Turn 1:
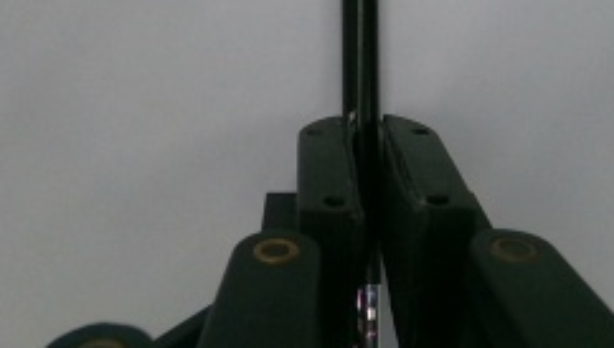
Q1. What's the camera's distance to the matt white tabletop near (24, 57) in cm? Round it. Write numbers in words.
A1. eleven centimetres

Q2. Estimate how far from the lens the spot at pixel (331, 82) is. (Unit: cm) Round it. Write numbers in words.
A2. eleven centimetres

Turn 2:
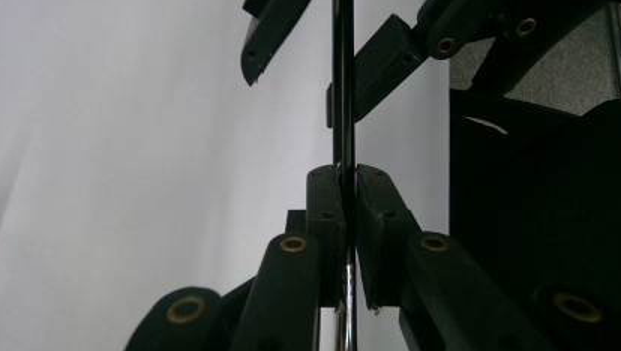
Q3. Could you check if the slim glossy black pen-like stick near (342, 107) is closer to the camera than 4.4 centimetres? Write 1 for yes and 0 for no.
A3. 0

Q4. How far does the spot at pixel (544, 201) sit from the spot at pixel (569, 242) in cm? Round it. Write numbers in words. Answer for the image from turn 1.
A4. one centimetre

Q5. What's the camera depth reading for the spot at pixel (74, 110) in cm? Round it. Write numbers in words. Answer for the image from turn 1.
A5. eleven centimetres

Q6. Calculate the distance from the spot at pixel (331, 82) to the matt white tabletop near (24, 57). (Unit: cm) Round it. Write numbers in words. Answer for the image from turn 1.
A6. seven centimetres

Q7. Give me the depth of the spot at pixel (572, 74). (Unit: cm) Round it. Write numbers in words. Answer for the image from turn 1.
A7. eleven centimetres

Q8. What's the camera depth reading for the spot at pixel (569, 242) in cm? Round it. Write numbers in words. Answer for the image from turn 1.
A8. eleven centimetres

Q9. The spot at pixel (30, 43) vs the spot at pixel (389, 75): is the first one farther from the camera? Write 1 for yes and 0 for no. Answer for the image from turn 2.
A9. 1

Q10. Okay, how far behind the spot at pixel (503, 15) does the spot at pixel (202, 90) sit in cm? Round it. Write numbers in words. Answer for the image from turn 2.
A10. fourteen centimetres

